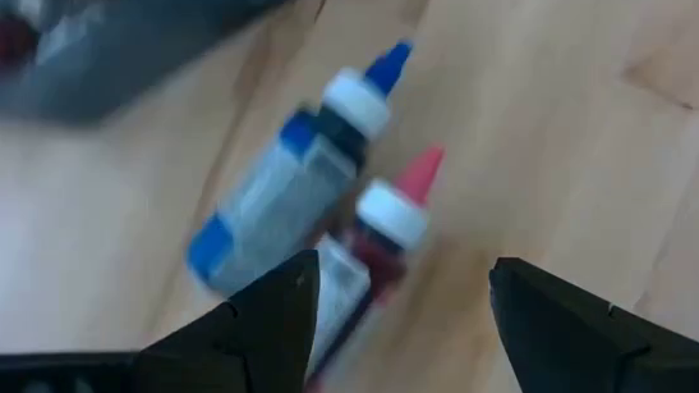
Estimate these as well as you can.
Q1. Figure out the distance from the fingertips to the red-tipped bottle at <361, 252>.
A1. Approx. 4.0 cm.

Q2. Give the distance from the end effector fingertips to the blue-tipped bottle at <258, 227>.
A2. Approx. 6.5 cm.

